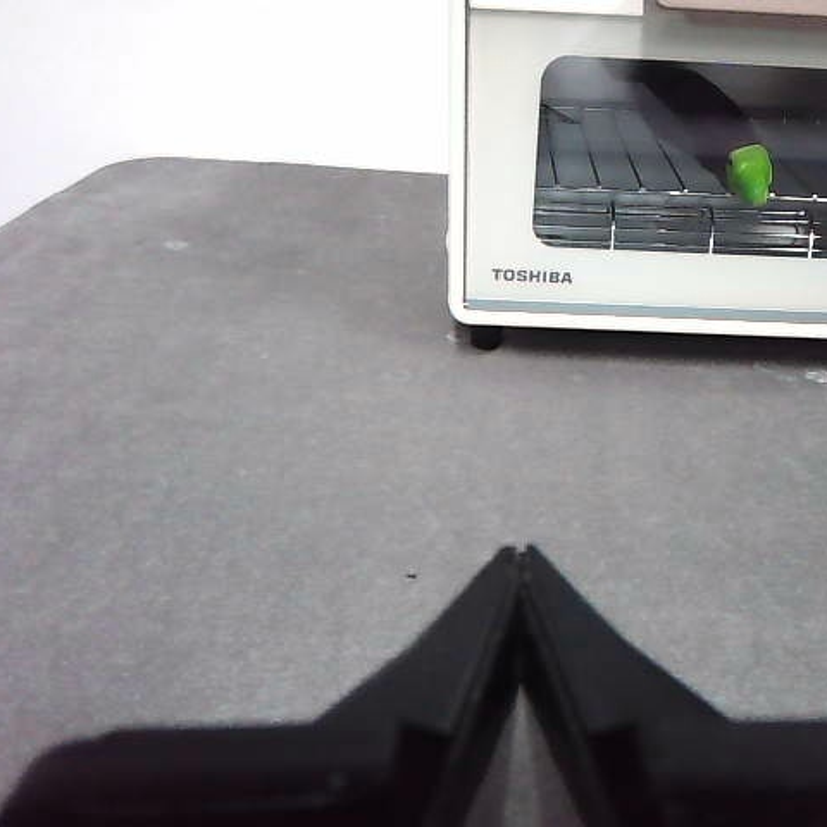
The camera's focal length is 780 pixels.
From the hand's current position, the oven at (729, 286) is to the right.
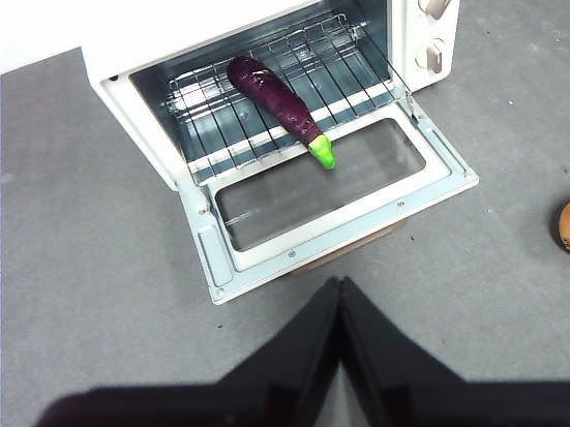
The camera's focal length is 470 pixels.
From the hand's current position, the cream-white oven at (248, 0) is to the left.
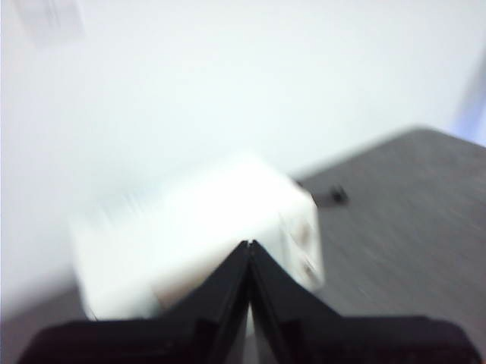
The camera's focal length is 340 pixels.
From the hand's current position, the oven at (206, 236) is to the left.
